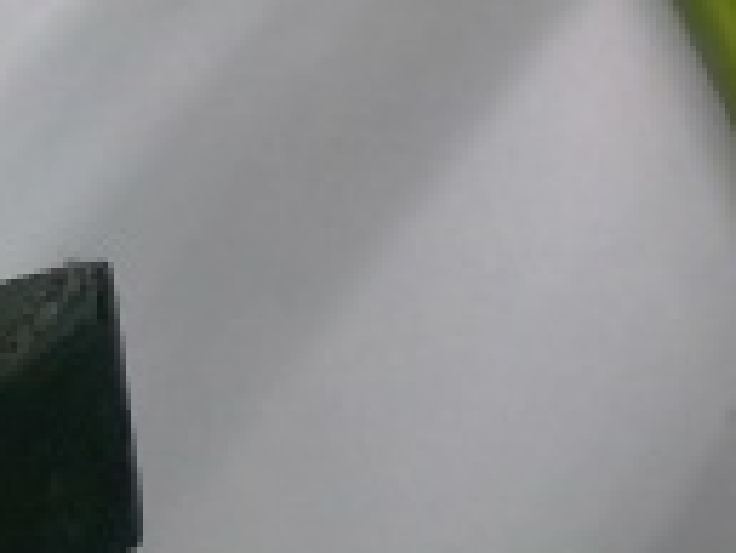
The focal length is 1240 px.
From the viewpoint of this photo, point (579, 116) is 18.8 centimeters away.
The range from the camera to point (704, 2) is 17.8 centimeters.
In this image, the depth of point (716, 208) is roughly 18.0 centimeters.
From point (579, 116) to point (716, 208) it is 2.6 centimeters.
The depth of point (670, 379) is 17.3 centimeters.
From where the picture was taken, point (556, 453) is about 17.3 centimeters away.
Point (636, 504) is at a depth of 16.9 centimeters.
